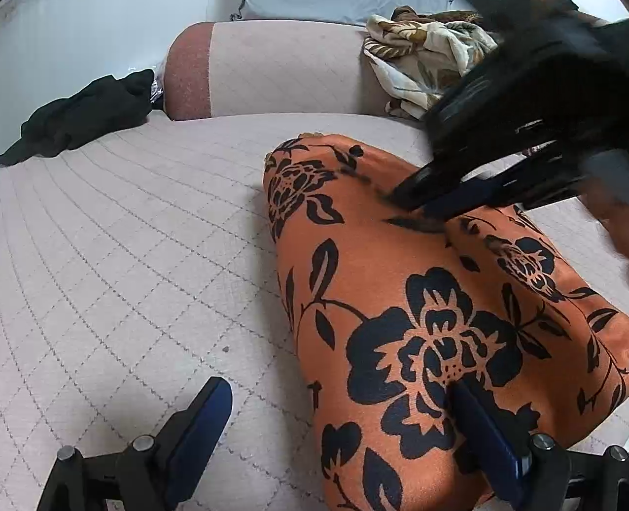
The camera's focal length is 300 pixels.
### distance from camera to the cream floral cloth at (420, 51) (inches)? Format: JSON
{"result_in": 19.9}

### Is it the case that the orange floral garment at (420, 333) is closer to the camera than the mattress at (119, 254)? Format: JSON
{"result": true}

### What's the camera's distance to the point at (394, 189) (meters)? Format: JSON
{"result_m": 0.176}

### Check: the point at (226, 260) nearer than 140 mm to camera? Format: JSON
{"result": false}

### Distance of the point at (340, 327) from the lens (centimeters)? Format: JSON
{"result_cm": 11.9}

